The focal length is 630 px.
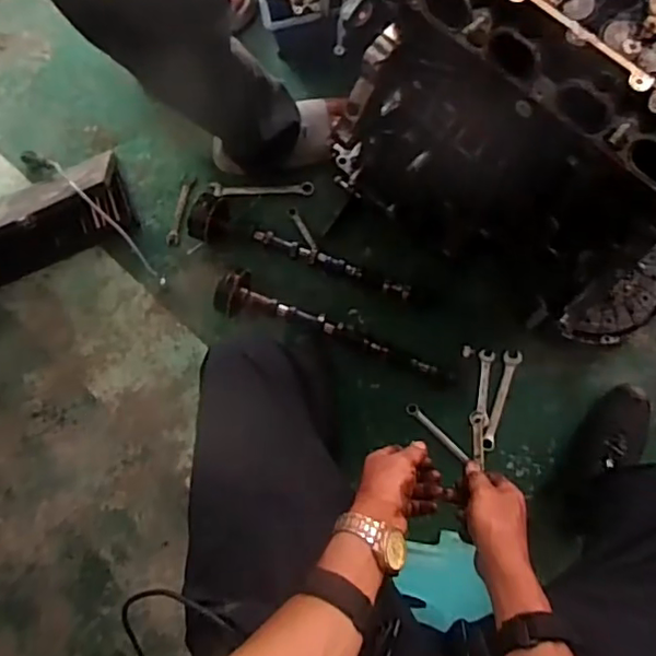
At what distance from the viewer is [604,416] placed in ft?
3.30

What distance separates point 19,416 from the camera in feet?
3.82

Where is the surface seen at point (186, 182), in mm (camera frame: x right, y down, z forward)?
(-273, -281, 1207)

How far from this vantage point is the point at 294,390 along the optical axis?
0.68 metres

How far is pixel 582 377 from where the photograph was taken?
1040 mm

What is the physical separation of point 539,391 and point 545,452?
10.1cm

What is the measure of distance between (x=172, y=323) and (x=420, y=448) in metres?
0.66

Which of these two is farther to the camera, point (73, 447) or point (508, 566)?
point (73, 447)

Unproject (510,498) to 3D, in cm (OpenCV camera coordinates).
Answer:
(17.7, 16.6, 61.0)

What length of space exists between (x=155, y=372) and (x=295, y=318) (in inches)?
11.28

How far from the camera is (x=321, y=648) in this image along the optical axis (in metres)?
0.47

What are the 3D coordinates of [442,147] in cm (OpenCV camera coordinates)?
(15.8, -25.0, 86.5)

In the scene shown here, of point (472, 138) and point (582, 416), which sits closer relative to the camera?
point (472, 138)

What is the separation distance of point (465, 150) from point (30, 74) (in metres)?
0.96

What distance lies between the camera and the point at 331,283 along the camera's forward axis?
3.681ft

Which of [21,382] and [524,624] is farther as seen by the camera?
[21,382]

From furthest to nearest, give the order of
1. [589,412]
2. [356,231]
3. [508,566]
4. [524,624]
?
[356,231], [589,412], [508,566], [524,624]

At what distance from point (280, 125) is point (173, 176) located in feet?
0.86

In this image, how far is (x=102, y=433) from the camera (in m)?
1.14

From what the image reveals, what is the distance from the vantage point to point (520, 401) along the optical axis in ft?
3.50

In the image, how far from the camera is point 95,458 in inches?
44.51

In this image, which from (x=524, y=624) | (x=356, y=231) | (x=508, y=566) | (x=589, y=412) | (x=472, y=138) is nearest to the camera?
(x=524, y=624)

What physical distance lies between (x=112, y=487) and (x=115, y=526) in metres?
0.07
